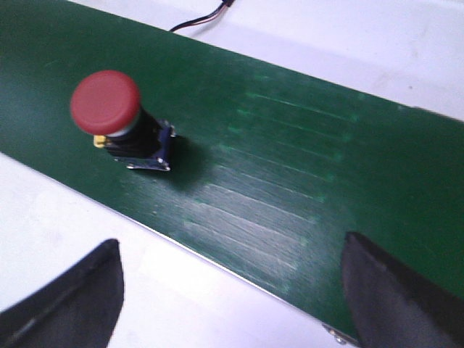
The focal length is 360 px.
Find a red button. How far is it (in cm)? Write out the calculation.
Position in the image: (105, 99)
Endpoints: (70, 102), (139, 102)
Size in the image = 139 - 70 = 69 px
Real size: about 3.7 cm
Distance from the camera = focal length * real size / size in the image = 360 * 3.7 / 69 = 19.3 cm
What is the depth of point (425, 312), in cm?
7.1
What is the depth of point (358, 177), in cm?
22.8
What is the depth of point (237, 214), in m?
0.234
